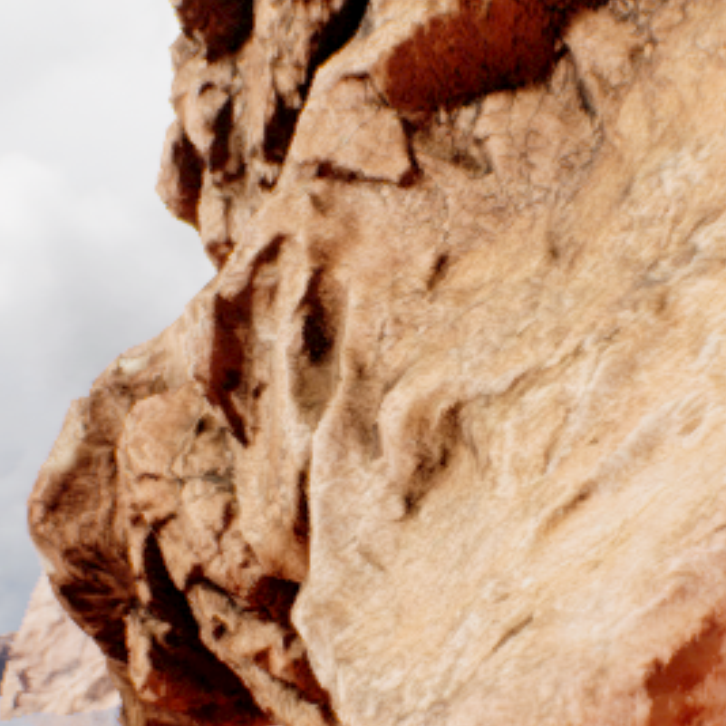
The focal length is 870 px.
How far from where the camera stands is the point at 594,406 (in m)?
9.79

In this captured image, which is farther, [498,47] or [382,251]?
[498,47]

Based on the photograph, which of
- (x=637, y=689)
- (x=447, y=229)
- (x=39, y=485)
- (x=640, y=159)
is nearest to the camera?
(x=637, y=689)

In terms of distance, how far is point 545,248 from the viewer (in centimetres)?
1316

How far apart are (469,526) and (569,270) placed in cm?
432

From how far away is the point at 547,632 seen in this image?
792 centimetres

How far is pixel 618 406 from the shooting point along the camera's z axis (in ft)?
31.5

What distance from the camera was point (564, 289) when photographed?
11965mm

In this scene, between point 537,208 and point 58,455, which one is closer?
point 537,208

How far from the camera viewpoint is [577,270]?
1219 cm

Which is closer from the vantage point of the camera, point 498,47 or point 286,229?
point 286,229

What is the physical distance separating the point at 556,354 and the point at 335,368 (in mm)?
3627

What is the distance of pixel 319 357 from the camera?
13521mm

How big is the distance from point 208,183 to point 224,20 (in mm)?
3644

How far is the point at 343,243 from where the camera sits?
1441 cm

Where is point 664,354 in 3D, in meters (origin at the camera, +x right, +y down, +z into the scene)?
(3.52, -0.07, 9.89)

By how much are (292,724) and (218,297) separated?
8006mm

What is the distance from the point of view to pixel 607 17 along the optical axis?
16.3m

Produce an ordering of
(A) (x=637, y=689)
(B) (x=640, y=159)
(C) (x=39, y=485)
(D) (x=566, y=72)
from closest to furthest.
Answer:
(A) (x=637, y=689), (B) (x=640, y=159), (D) (x=566, y=72), (C) (x=39, y=485)

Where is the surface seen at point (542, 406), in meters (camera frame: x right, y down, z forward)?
(2.18, 0.55, 10.29)

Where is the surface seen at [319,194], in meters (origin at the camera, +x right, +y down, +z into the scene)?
(-0.64, -2.71, 15.14)

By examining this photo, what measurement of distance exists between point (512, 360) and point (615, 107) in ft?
20.2

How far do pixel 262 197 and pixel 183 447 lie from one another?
5.66 meters
